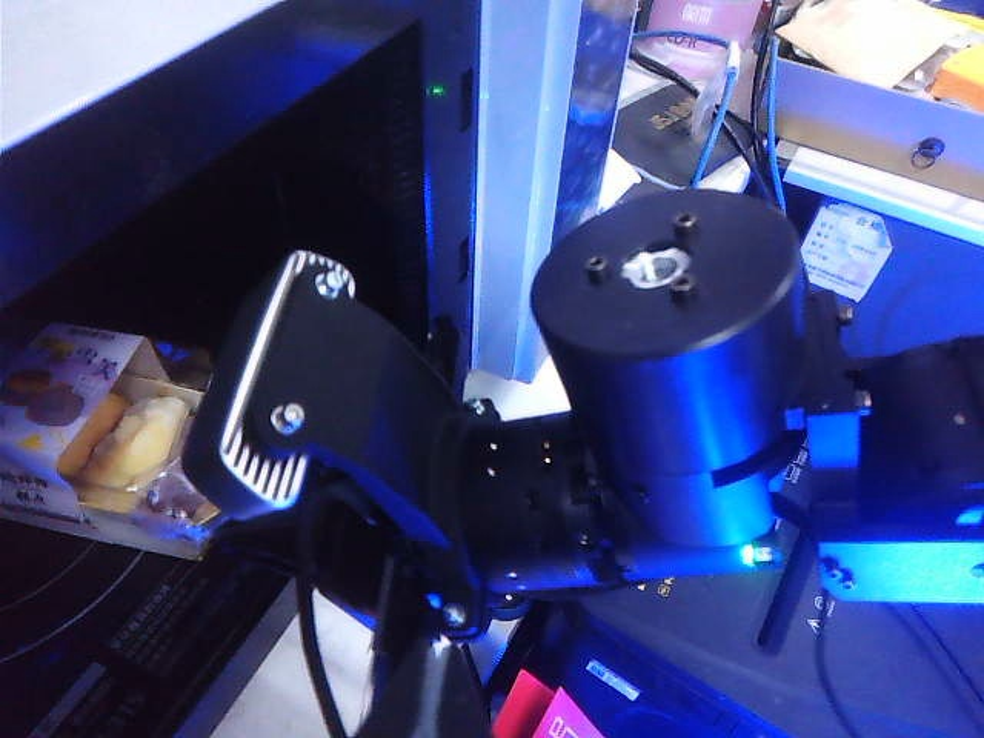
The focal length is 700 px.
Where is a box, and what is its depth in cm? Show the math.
Location: (849, 119)
Endpoints: (871, 165), (892, 89)
Apparent span = √((892 - 871)² + (165 - 89)²) = 79 px
Real span ≈ 6.4 cm
Depth = focal length × real span / apparent span = 700 × 6.4 / 79 = 56.7 cm
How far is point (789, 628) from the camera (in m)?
0.584
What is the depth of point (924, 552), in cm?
16.4
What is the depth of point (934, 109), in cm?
54.8
